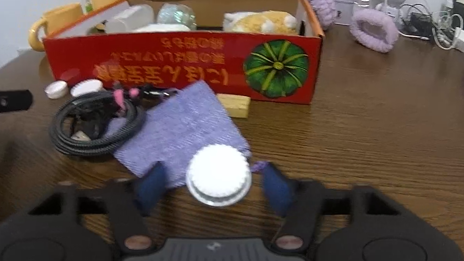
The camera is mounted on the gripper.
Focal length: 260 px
<question>Along the camera's depth axis, is the white ribbed cap at (219, 180) closer or farther than the small wooden block at (235, 105)?</question>
<answer>Closer.</answer>
<question>Quick check: is the white ribbed cap at (219, 180) more than 6.6 centimeters wide? Return a boolean.</question>
<answer>False</answer>
<question>From the red cardboard box at (180, 60), in which camera directions and by how much does the small wooden block at (235, 105) lie? Left/right, up/down, forward/back please.</question>
<answer>Right: 5.2 centimeters, down: 4.3 centimeters, back: 1.6 centimeters.</answer>
<question>Tell me the move, in the camera's own directions (left/right, up/down, forward/back), that brings the purple knitted pouch at (180, 126) to where the white ribbed cap at (219, 180) is.</question>
<answer>Right: 3.0 centimeters, down: 2.8 centimeters, back: 5.4 centimeters.</answer>
